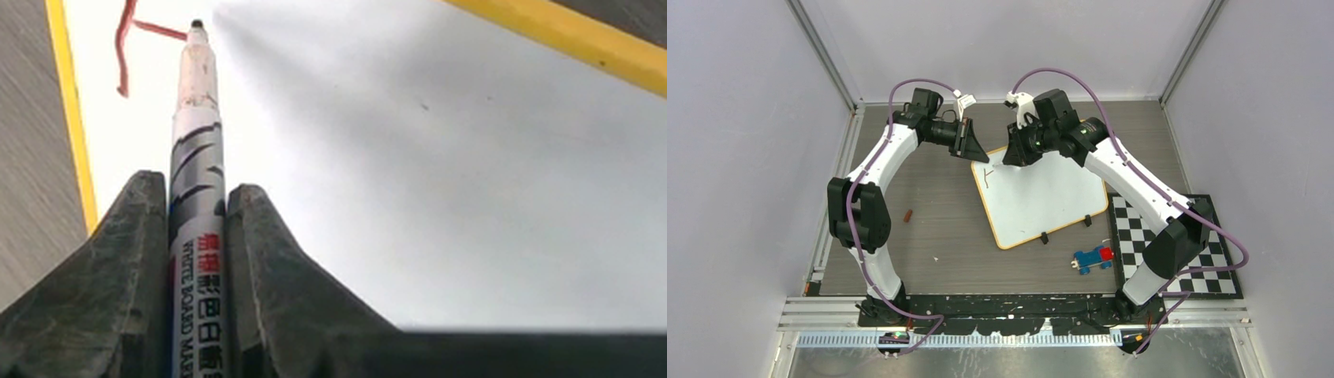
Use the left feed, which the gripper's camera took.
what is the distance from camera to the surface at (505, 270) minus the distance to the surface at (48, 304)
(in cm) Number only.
11.8

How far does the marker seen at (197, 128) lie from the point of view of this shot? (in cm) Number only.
15.0

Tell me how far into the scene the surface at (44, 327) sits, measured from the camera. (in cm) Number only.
8.0

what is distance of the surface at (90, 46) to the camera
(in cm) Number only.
22.2

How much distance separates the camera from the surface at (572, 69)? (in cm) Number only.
15.5

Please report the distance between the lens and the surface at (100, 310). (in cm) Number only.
8.6

